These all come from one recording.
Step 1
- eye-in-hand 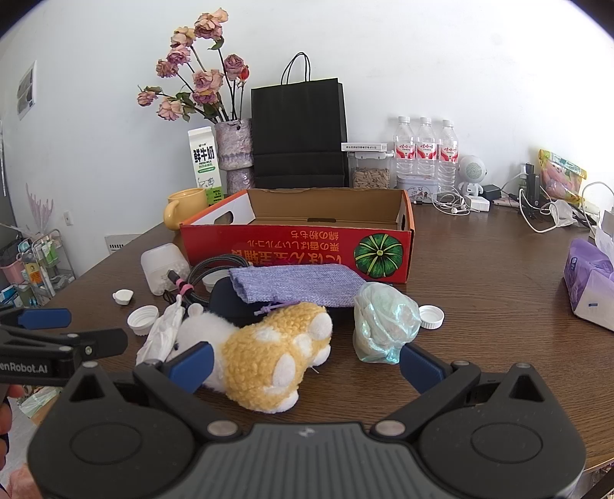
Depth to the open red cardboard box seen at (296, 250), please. 14.0 inches
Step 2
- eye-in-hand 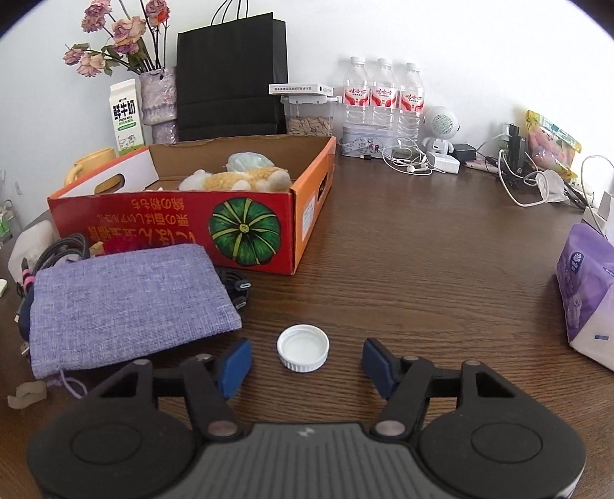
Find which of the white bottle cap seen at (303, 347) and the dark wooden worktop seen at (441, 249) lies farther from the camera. the dark wooden worktop
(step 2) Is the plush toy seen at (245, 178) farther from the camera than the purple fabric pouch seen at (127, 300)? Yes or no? yes
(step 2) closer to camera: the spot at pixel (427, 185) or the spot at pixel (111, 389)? the spot at pixel (111, 389)
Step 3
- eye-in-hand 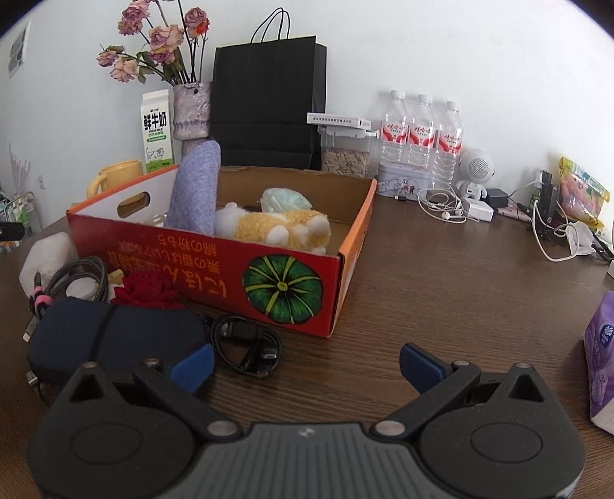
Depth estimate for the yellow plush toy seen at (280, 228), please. 9.2 inches
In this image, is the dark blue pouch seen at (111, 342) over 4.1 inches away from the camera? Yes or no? yes
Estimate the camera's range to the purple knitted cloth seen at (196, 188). 9.4 inches
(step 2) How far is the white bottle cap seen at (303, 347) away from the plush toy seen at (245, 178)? 6.6 inches
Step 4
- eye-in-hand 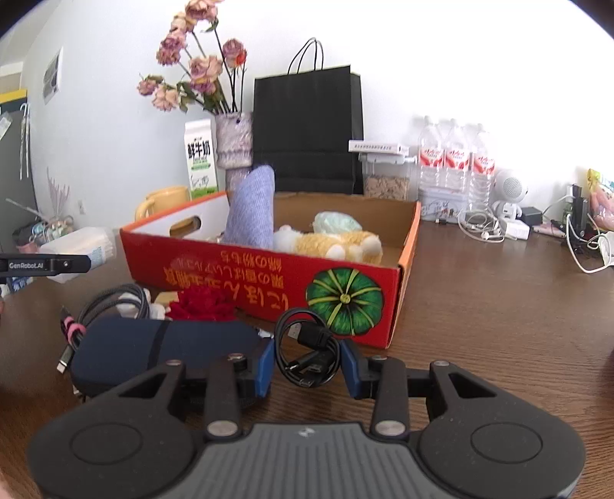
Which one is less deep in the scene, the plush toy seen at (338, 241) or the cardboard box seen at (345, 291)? the cardboard box
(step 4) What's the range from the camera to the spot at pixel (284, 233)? 12.1 inches
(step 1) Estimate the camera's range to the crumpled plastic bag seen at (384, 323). 8.4 inches
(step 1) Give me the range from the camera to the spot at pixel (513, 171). 25.9 inches
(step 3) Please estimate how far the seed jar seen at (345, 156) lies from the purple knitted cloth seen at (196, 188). 14.8 inches
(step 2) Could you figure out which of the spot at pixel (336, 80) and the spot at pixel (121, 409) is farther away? the spot at pixel (336, 80)
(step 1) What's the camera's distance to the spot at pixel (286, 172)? 29.2 inches
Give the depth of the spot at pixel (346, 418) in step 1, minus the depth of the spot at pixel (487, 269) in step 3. -4.9 inches
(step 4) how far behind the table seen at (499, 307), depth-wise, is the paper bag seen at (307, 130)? 12.7 inches
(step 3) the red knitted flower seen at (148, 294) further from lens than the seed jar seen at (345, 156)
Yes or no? no
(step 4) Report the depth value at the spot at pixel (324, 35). 21.1 inches
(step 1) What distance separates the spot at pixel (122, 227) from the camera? 45.0 inches
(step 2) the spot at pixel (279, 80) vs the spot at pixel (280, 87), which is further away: the spot at pixel (279, 80)
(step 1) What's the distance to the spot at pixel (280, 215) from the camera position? 23.1 inches
